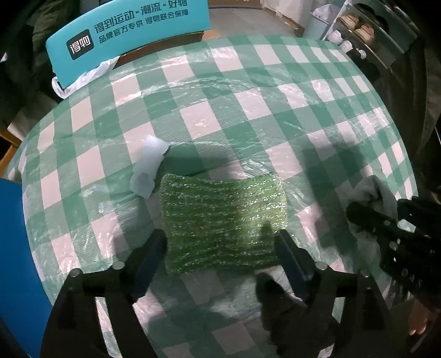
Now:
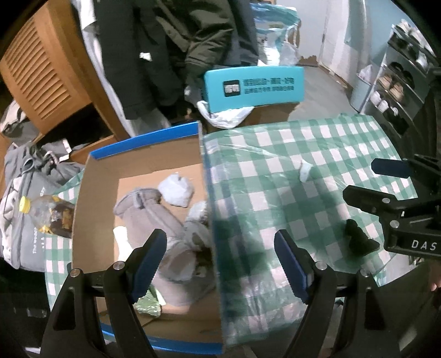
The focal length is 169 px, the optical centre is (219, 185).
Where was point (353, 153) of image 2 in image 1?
[300, 98]
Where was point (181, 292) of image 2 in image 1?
out of view
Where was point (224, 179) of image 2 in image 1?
[27, 218]
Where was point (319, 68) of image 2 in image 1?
[264, 10]
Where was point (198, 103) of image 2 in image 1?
[52, 82]
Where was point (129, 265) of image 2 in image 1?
on the gripper
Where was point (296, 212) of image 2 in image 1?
hidden
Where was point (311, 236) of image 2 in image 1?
[173, 318]
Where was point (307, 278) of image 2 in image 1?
on the gripper
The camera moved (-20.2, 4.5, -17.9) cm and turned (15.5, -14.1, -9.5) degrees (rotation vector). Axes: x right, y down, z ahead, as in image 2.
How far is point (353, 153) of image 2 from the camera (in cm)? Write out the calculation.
Same point in image 1: (300, 98)
Lens distortion: too large to triangulate
Depth ~ 33.8 cm
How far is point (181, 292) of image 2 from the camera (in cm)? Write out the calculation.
Same point in image 1: out of view, so can't triangulate
Depth ~ 21.0 cm
